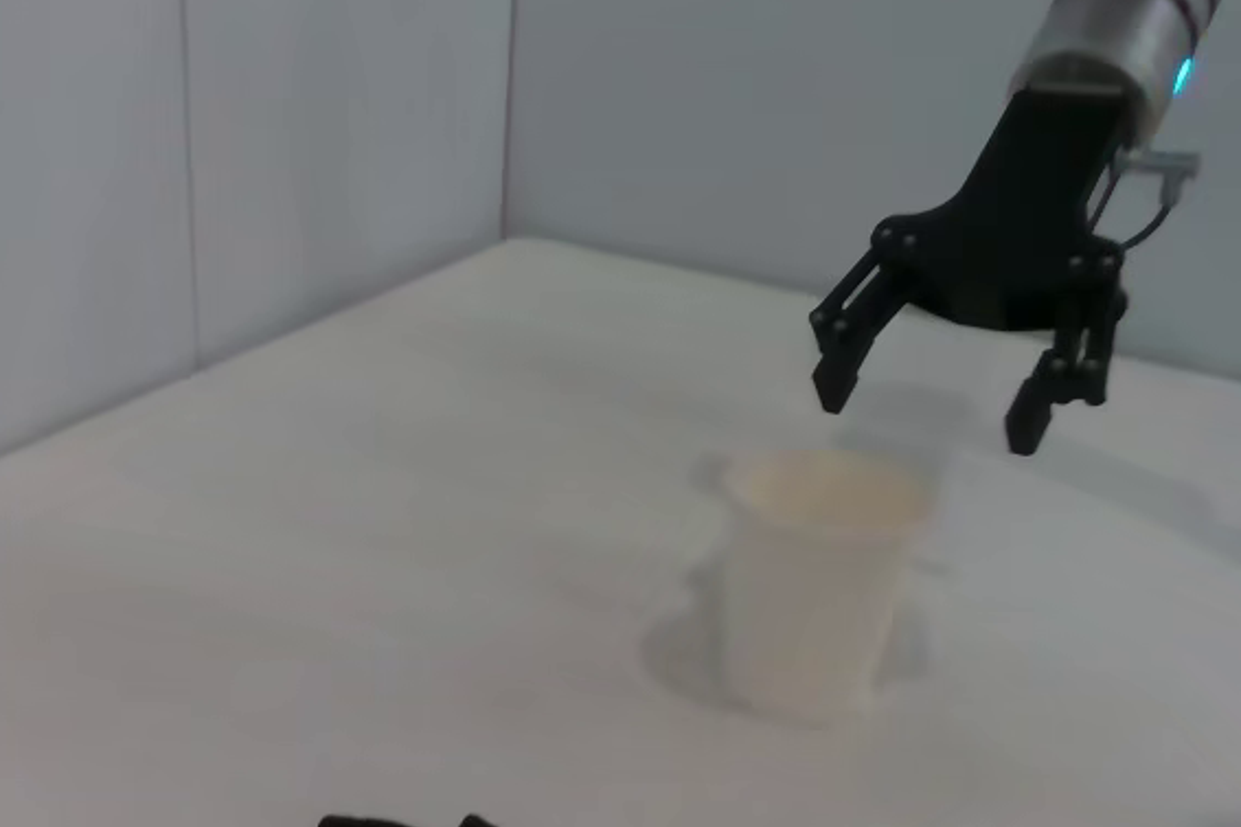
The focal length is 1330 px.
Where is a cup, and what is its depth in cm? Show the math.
Pixel: (794, 582)
Edge pixels: (823, 723), (829, 453)
Size in the image = sqrt((829 - 823)**2 + (723 - 453)**2) = 270 px
Real size ~ 9.5 cm
Depth = focal length * real size / size in the image = 1330 * 9.5 / 270 = 46.8 cm
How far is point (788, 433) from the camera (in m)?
0.71
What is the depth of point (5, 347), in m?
0.57
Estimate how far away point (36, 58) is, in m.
0.55
